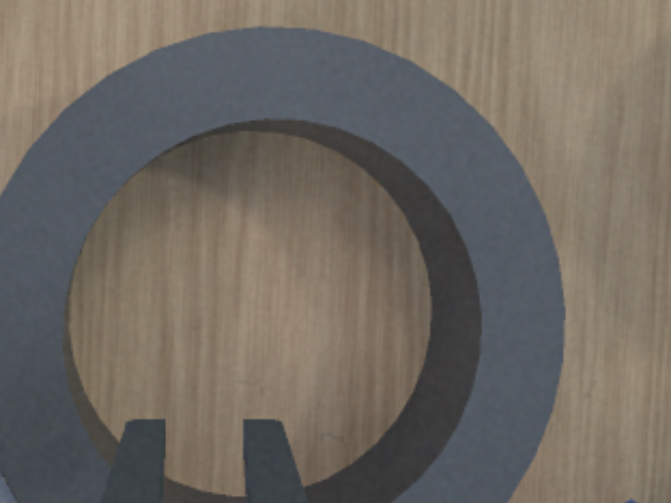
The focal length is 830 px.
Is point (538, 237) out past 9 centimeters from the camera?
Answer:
yes
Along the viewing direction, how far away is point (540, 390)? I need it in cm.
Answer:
Estimated at 16.3 centimeters.
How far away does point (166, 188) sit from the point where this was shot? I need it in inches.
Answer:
About 6.5 inches from the camera.
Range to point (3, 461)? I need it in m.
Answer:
Roughly 0.137 meters.
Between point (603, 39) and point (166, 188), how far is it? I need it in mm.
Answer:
About 99 millimeters, straight-line.
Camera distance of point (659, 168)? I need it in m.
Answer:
I'd estimate 0.194 meters.
